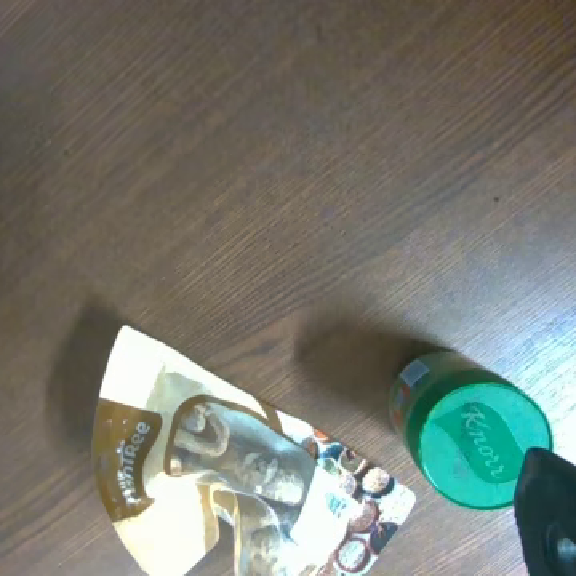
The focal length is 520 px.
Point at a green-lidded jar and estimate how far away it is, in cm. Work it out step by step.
Location: (468, 421)
Endpoints: (427, 475), (499, 377)
Size in pixels = sqrt((499 - 427)^2 + (475 - 377)^2) = 122 px
Real size: about 6.0 cm
Distance from the camera = focal length * real size / size in pixels = 520 * 6.0 / 122 = 25.6 cm
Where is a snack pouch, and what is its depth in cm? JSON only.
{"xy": [204, 456], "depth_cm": 31.4}
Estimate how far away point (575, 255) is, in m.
0.324
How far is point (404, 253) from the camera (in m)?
0.333
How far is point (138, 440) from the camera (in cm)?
31.9
